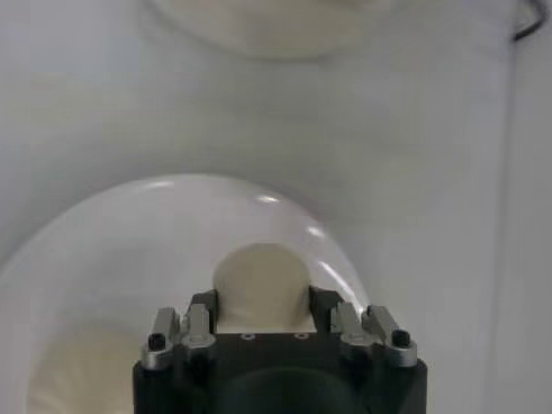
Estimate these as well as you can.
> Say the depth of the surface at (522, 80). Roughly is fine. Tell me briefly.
The camera is separated from the surface at (522, 80) by 427 mm.
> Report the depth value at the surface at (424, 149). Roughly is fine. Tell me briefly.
The distance from the camera to the surface at (424, 149) is 381 mm.
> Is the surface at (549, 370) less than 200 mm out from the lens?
No.
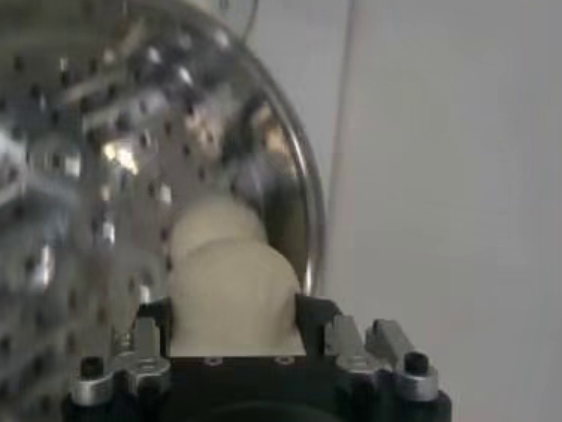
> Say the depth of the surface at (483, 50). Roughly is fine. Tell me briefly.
The camera is separated from the surface at (483, 50) by 534 mm.
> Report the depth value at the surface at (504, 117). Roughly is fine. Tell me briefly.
The distance from the camera to the surface at (504, 117) is 491 mm.
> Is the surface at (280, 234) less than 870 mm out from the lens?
Yes.
